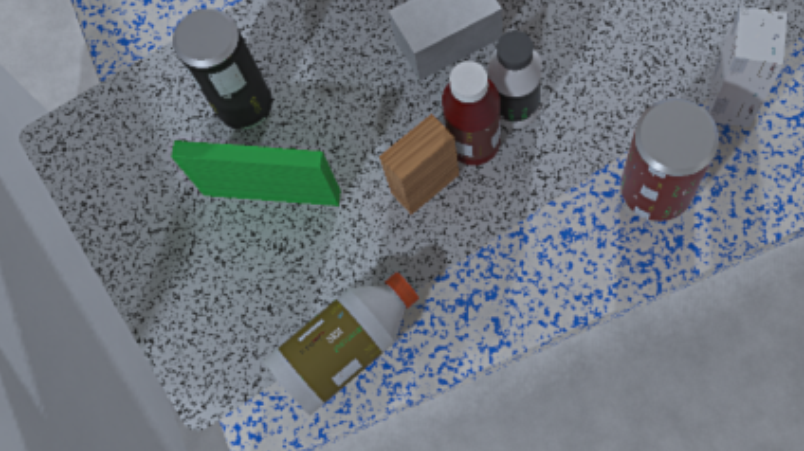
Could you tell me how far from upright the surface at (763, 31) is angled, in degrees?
90 deg
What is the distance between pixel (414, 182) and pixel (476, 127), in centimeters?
6.9 centimeters
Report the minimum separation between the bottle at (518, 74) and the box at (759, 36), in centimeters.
15.3 centimeters
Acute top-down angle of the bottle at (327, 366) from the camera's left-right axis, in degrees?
40 deg
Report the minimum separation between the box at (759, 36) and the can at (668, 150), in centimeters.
4.7 centimeters
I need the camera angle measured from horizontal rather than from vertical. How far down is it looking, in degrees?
71 deg
